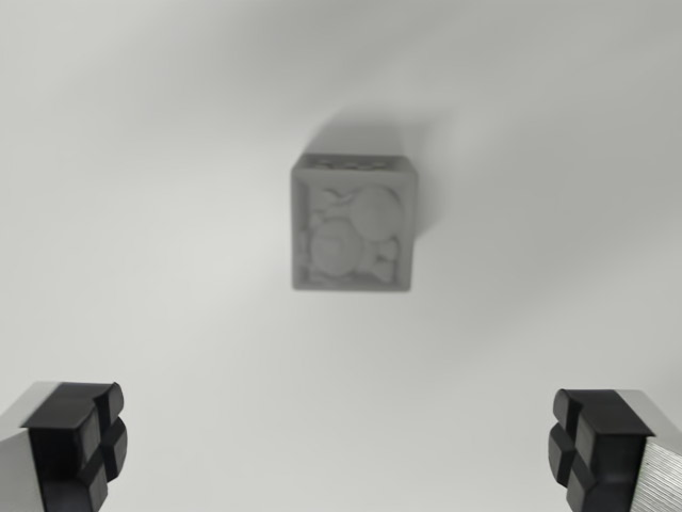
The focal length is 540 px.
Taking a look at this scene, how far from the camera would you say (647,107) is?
265 mm

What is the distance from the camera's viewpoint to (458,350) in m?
0.308

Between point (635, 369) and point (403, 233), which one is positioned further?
point (635, 369)

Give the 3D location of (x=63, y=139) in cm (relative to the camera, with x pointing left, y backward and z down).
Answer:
(14.5, -27.5, -6.0)

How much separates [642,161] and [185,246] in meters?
0.240

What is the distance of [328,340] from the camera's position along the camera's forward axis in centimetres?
30.7

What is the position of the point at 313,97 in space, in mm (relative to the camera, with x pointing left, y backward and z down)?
(18, -267, -79)

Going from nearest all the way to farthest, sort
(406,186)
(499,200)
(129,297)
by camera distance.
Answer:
(406,186)
(499,200)
(129,297)

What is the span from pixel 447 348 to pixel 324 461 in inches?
4.14

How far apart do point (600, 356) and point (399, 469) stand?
137 mm

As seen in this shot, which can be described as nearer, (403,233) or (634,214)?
(403,233)

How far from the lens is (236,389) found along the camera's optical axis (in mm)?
318

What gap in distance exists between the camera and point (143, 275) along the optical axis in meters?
0.297

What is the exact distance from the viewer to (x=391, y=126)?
0.270 meters

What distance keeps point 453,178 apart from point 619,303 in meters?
0.116

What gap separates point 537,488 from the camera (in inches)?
13.22

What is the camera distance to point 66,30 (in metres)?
0.259

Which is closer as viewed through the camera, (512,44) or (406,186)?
(406,186)

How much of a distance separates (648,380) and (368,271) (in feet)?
0.621

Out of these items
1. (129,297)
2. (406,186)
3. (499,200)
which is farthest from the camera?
(129,297)

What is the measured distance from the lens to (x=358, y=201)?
0.762 ft

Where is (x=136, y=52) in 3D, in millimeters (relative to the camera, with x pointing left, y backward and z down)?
(102, -262, -99)

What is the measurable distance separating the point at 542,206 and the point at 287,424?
7.56 inches
